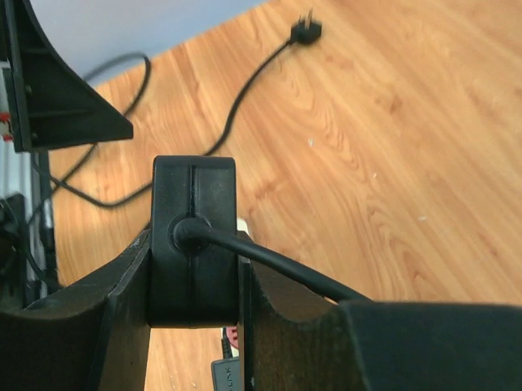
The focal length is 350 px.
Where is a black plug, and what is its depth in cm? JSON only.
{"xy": [306, 30], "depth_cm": 48.3}
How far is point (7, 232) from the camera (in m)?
0.466
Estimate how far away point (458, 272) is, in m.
0.315
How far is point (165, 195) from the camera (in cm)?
12.5
